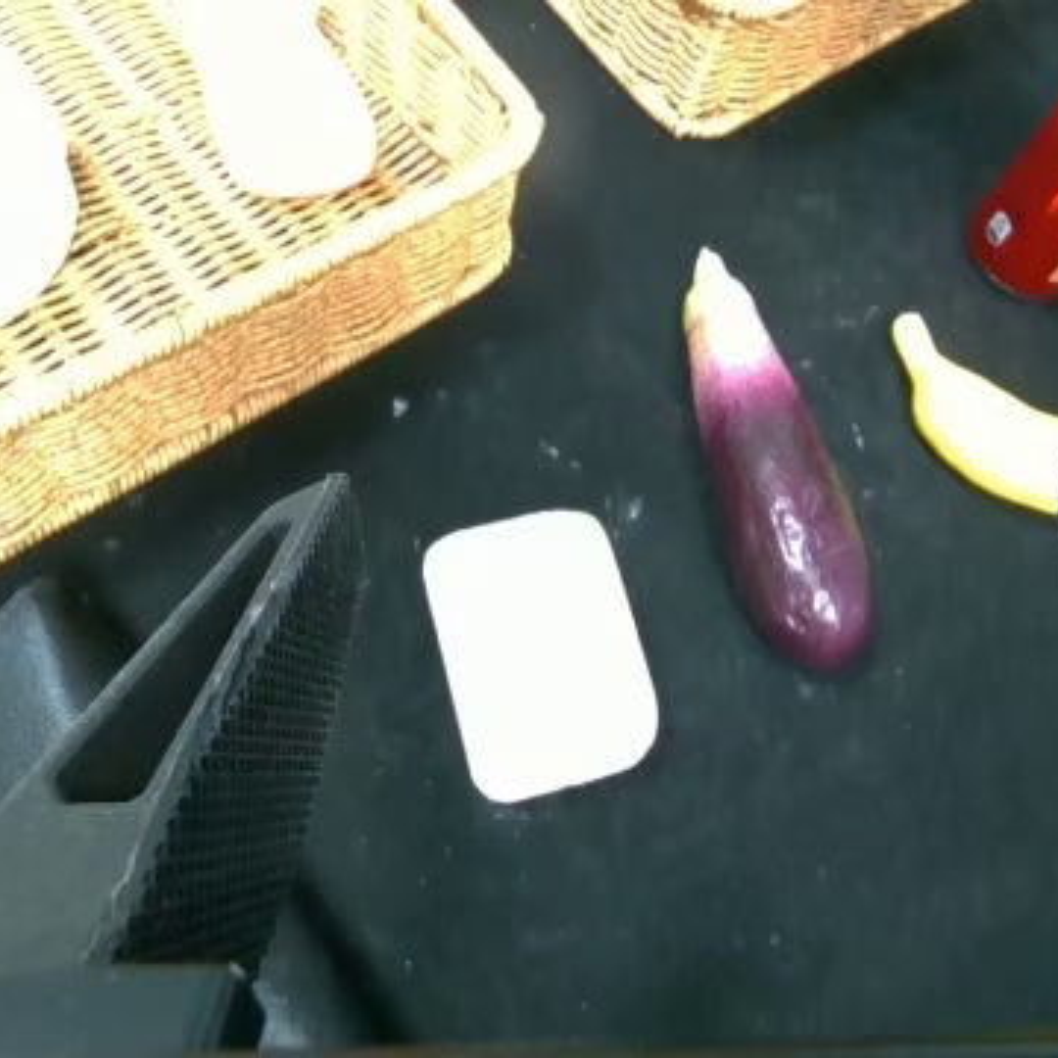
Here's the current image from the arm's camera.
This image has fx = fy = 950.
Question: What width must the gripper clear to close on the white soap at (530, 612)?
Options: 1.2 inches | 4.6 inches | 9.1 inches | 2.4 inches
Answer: 2.4 inches

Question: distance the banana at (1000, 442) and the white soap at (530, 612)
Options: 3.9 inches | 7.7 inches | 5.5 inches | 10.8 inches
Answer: 7.7 inches

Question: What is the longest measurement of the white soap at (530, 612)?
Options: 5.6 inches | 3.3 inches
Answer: 3.3 inches

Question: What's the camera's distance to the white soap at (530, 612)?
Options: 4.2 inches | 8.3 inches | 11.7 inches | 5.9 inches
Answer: 11.7 inches

